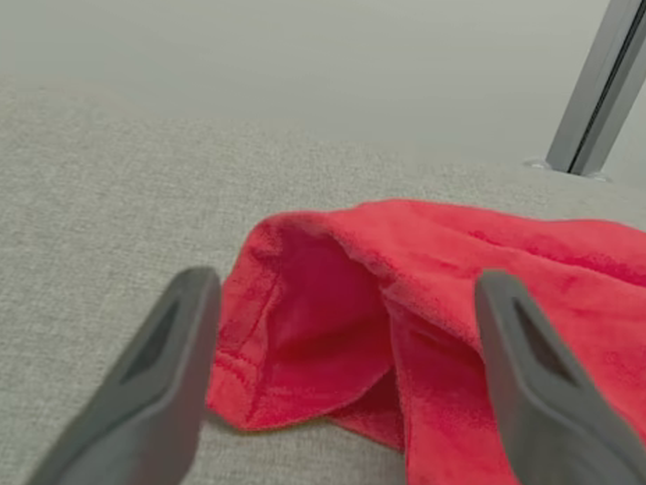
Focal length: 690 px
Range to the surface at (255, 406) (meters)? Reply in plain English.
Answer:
In camera coordinates, the surface at (255, 406) has a depth of 0.203 meters.
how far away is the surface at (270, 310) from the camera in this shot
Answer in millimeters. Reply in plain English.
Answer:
The camera sees the surface at (270, 310) at a depth of 203 millimeters.
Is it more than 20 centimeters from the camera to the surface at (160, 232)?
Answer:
yes
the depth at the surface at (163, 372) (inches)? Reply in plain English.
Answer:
The distance from the camera to the surface at (163, 372) is 3.2 inches.
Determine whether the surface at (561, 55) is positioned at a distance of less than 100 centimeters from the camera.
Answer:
yes
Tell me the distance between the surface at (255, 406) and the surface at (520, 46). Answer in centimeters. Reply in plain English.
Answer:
The real-world distance between the surface at (255, 406) and the surface at (520, 46) is approximately 54.7 centimeters.
